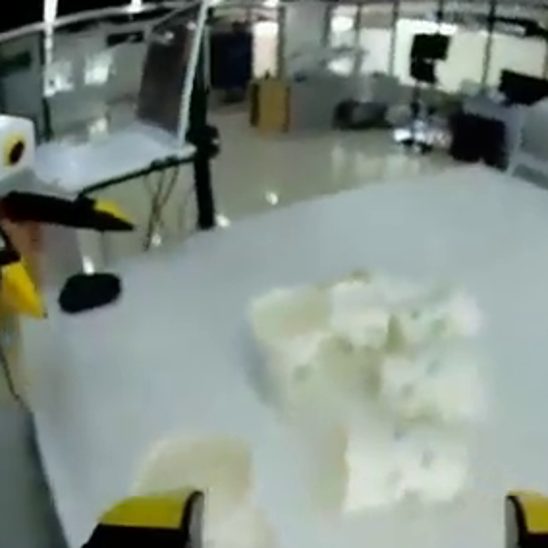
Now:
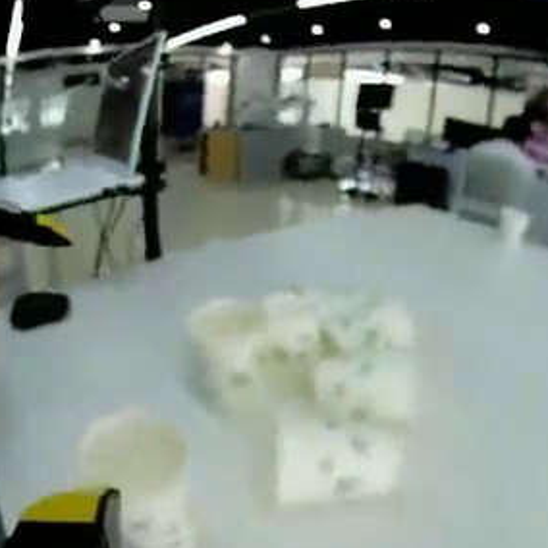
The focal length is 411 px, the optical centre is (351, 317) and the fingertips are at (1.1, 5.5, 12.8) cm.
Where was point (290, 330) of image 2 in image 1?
[357, 323]
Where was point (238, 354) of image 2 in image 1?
[303, 349]
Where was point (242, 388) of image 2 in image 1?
[304, 382]
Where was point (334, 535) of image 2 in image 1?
[398, 543]
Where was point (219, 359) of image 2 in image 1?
[282, 354]
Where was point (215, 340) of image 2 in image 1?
[280, 336]
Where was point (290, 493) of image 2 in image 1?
[356, 505]
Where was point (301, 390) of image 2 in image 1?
[366, 384]
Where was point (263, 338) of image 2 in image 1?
[330, 333]
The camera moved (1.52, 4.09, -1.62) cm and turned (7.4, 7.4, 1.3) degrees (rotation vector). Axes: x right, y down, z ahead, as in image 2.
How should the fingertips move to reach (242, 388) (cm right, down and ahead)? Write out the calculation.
In image 1: (304, 382)
Lens distortion: small
Without the rotation = (304, 382) rotated by (-7.4, -7.4, -1.3) degrees = (249, 442)
Disparity in y = 442 - 388 = 54 px
Pixels from centre = 442 - 317 = 125 px
Depth = (focal length × move down - pixels from centre × move ahead) / disparity = (411 × 4.09 - 125 × (-1.62)) / 54 = (1680.99 - (-202.5)) / 54 = 1883.49 / 54 = 34.9 cm
Right of the camera ≈ -9.6 cm
Down from the camera ≈ 6.3 cm
Offset = (right, down, depth) - fingertips = (-9.6, 6.3, 34.9) - (1.1, 5.5, 12.8) = (-10.7, 0.8, 22.1) cm
Would the fingertips close on that exact spot? no
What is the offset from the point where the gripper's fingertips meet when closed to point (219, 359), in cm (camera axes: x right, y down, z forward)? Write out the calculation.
In image 1: (282, 354)
Lens distortion: small
Without the rotation = (282, 354) rotated by (-7.4, -7.4, -1.3) degrees = (225, 413)
Disparity in y = 413 - 359 = 54 px
Pixels from centre = 413 - 317 = 96 px
Depth = (focal length × move down - pixels from centre × move ahead) / disparity = (411 × 4.09 - 96 × (-1.62)) / 54 = (1680.99 - (-155.52)) / 54 = 1836.51 / 54 = 34.0 cm
Right of the camera ≈ -11.4 cm
Down from the camera ≈ 3.7 cm
Offset = (right, down, depth) - fingertips = (-11.4, 3.7, 34.0) - (1.1, 5.5, 12.8) = (-12.5, -1.8, 21.2) cm
Would the fingertips close on that exact spot? no
